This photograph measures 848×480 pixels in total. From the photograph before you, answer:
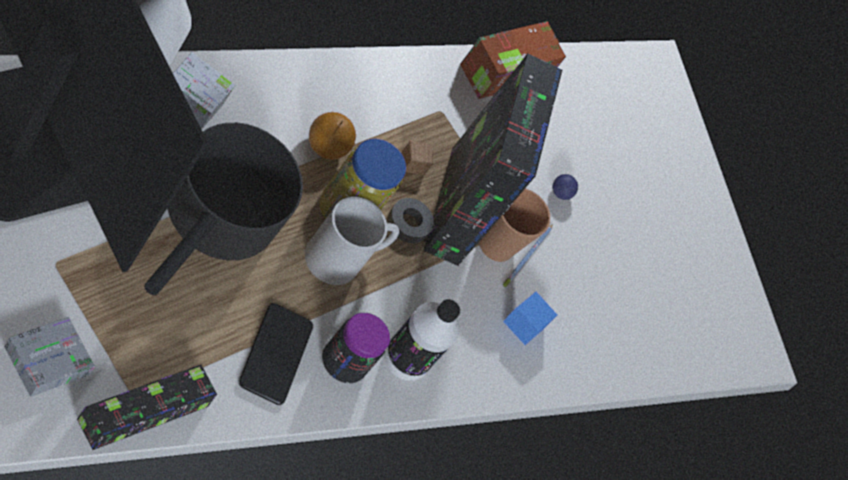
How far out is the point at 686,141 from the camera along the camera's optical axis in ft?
12.27

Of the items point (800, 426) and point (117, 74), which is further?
point (800, 426)

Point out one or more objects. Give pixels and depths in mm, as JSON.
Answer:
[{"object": "pot", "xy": [232, 198], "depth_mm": 3345}, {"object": "phone", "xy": [276, 354], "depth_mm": 3246}]

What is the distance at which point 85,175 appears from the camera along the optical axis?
310.2 cm

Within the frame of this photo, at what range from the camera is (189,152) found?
2851 millimetres

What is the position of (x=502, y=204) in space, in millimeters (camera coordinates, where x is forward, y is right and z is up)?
(3304, 109, 49)

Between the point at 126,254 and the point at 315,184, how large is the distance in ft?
1.43

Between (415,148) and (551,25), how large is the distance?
63.56 inches

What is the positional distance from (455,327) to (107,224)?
0.50 metres

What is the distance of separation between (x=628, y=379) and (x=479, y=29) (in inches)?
63.78

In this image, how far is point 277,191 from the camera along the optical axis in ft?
11.02

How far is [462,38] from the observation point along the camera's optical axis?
4919 mm

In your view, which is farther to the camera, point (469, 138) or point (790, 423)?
point (790, 423)

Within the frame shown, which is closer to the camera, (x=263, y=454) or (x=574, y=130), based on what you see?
(x=574, y=130)

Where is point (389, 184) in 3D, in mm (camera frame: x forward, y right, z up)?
(3293, -48, 77)

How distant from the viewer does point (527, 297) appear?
3472mm

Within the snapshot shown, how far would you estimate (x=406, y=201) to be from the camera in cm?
344.4

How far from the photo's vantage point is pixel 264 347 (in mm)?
3244
